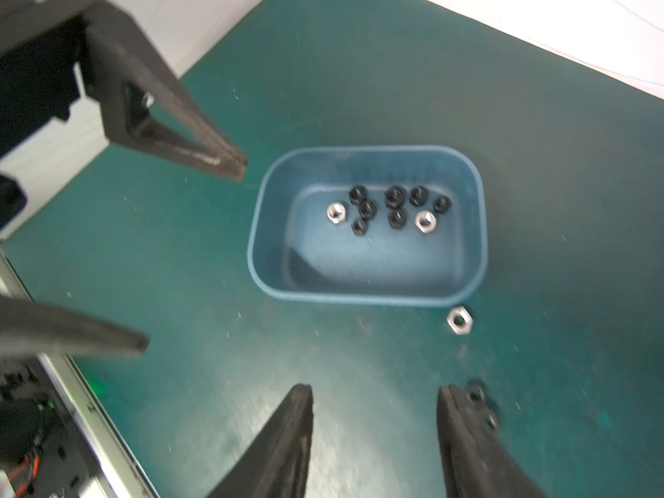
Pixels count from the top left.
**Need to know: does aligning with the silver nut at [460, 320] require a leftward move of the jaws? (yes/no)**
no

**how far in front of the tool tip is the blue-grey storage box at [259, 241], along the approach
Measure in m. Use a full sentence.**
For the fingertips to be even with the blue-grey storage box at [259, 241], the arm must advance 0.223 m.

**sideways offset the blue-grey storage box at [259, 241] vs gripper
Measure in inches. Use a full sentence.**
Lining my fingers up with the blue-grey storage box at [259, 241] takes a sideways move of 4.9 in left.

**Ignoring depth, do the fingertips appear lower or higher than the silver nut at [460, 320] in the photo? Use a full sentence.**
In the photo, the fingertips appear lower than the silver nut at [460, 320].

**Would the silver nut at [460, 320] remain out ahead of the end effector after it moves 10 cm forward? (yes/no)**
yes

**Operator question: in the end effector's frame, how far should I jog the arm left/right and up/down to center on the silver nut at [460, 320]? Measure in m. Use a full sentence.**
Aligning the claw with the silver nut at [460, 320] in the gripper frame takes 0.105 m right and 0.126 m down.

